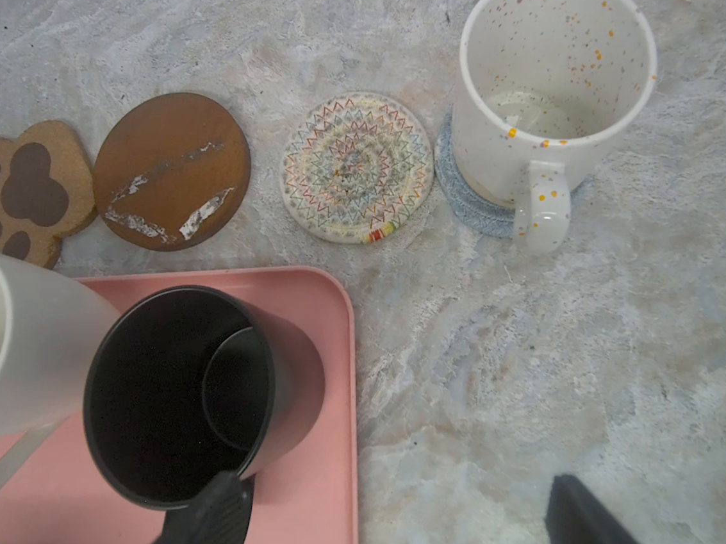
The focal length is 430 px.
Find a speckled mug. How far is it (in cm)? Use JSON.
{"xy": [557, 40], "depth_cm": 24.8}
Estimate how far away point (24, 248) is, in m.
0.304
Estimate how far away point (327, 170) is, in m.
0.304
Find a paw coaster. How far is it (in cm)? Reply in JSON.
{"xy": [15, 202], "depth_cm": 31.3}
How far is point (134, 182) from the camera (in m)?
0.306
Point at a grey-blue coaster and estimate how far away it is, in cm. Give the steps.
Location: (485, 216)
Edges: (437, 138), (499, 236)
Size in pixels = sqrt((499 - 437)^2 + (236 - 138)^2) = 116 px
Real size: about 7.8 cm
Distance from the camera = focal length * real size / size in pixels = 430 * 7.8 / 116 = 28.9 cm
